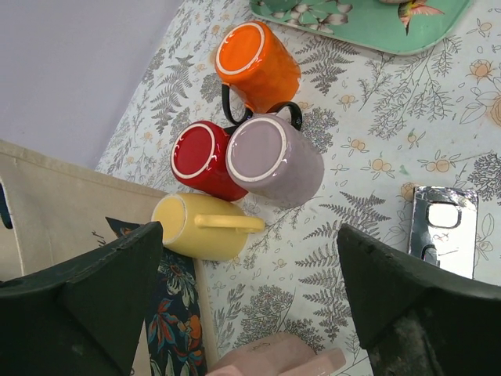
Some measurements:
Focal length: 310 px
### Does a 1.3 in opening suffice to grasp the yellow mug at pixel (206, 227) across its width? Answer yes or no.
No.

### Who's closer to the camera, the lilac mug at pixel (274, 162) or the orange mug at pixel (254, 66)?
The lilac mug.

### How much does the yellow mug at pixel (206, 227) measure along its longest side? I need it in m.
Roughly 0.119 m.

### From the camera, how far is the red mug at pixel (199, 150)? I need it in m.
Roughly 0.359 m.

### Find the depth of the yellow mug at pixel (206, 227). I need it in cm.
Roughly 33.4 cm.

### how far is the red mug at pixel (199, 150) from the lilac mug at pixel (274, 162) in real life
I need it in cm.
Roughly 10.4 cm.

